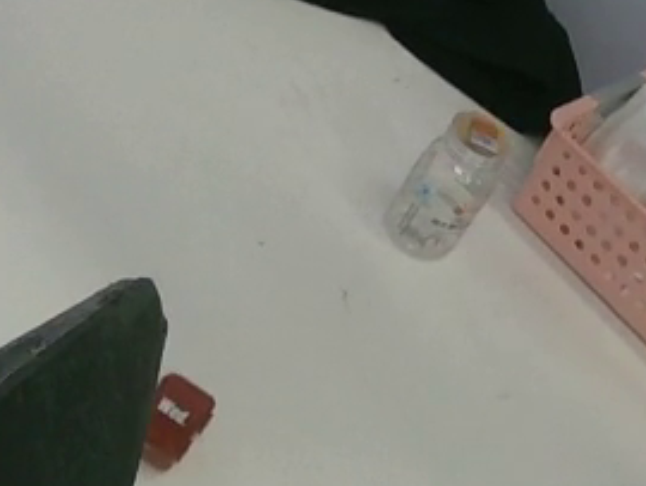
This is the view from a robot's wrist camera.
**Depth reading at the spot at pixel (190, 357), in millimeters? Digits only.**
494

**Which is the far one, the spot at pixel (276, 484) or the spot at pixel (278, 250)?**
spot at pixel (278, 250)

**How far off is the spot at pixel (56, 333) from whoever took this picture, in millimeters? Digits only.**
121

